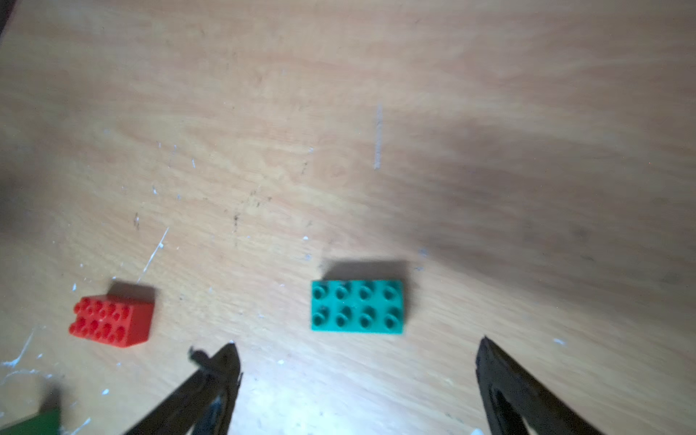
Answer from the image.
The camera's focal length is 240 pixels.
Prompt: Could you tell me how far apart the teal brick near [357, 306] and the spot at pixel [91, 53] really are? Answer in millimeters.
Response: 456 millimeters or so.

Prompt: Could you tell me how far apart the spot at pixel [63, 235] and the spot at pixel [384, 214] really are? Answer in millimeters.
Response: 356 millimeters or so.

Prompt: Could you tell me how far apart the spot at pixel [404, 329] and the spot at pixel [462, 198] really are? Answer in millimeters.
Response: 94 millimeters or so.

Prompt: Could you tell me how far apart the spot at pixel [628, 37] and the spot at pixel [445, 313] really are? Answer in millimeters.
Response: 218 millimeters or so.

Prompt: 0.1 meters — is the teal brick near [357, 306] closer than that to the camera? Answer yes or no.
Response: no

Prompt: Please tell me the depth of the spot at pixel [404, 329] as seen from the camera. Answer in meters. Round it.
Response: Looks like 0.17 meters.

